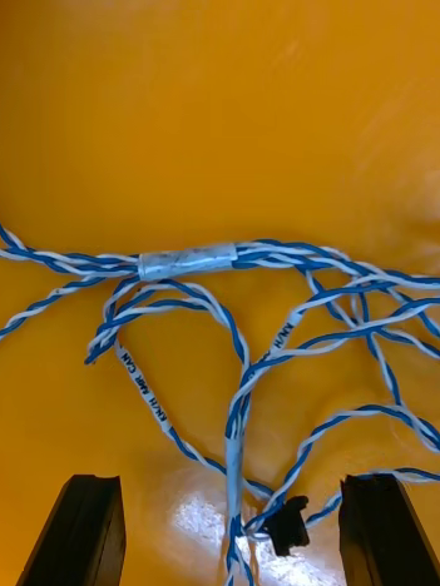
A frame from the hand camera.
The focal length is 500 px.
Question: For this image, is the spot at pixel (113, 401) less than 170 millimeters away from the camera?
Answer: yes

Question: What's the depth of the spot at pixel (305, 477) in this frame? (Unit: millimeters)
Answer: 130 millimeters

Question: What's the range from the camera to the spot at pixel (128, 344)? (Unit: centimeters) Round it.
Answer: 12 centimeters

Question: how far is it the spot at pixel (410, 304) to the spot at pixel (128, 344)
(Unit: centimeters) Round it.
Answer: 6 centimeters

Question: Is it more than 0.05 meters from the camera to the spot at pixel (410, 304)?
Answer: yes

